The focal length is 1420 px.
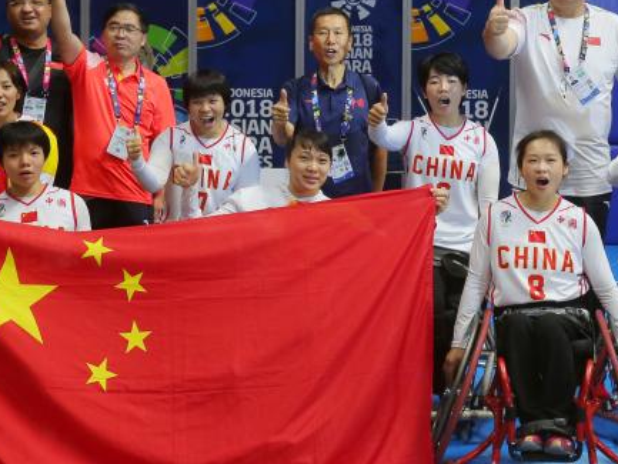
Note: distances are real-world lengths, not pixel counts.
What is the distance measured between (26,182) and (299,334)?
3.98 feet

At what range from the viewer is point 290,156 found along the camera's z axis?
19.1 feet

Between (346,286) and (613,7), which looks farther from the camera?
(613,7)

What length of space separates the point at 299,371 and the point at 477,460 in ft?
3.14

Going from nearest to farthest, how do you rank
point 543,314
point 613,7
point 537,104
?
point 543,314
point 537,104
point 613,7

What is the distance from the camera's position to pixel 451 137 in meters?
5.97

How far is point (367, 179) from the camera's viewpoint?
20.5 feet

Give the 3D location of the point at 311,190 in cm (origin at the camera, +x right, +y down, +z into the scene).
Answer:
(1, -17, 576)

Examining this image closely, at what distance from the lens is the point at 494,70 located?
1187cm

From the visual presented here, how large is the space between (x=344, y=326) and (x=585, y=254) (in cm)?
94

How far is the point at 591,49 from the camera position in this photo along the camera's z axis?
19.7 ft

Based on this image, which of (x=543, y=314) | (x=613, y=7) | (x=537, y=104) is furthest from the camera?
(x=613, y=7)

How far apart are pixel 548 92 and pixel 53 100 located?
82.8 inches

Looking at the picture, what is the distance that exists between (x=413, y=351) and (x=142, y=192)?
1.62 meters

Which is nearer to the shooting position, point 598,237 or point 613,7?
point 598,237

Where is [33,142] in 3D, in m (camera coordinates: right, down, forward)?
(-1.03, -0.34, 5.36)

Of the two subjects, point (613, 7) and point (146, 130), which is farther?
point (613, 7)

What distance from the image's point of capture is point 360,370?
16.8ft

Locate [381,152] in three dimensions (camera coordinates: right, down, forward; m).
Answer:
(0.32, -0.35, 6.28)

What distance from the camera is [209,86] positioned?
6154 millimetres

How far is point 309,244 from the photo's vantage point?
16.8 ft

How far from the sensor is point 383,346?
5.14 meters

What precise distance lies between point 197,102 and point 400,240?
1378 mm
